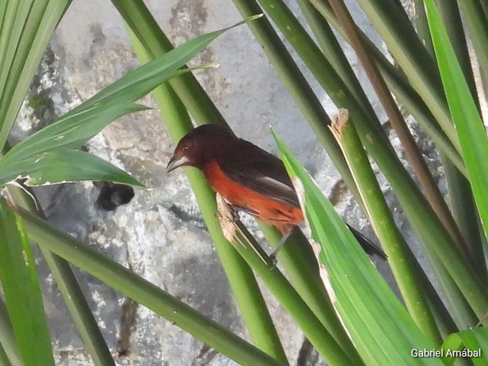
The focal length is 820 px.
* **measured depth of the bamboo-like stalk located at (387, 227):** 23 inches
